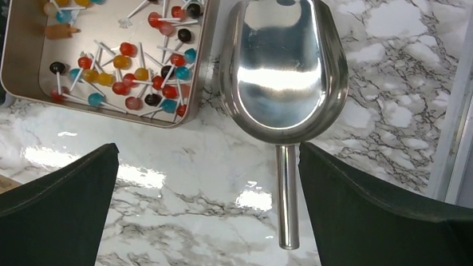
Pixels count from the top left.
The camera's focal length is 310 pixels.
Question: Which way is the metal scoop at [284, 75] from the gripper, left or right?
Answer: right

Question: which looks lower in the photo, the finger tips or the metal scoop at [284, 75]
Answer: The finger tips.

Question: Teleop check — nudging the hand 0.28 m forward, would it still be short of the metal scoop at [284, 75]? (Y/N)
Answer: N.

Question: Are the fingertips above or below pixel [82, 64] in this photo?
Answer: Below.

